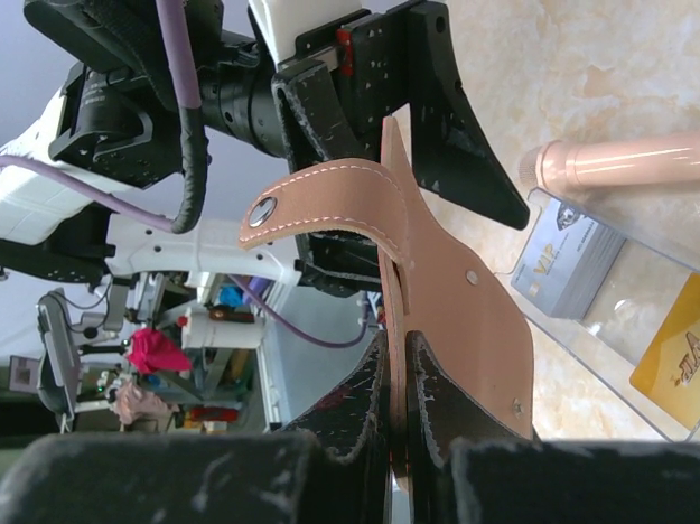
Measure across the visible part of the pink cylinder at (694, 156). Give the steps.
Actual size ≈ 3.3 cm
Endpoints: (692, 131), (697, 180)
Size in the image = √((697 − 692)² + (180 − 131)²) = 49 px
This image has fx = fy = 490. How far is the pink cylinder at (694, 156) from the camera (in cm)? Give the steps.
Depth = focal length × actual size ÷ size in the image = 490 × 3.3 ÷ 49 = 33.0 cm
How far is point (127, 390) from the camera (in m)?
3.09
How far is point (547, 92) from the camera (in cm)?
47.8
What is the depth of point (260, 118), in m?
0.24
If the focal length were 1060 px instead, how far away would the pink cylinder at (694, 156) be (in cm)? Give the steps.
Depth = focal length × actual size ÷ size in the image = 1060 × 3.3 ÷ 49 = 71.4 cm
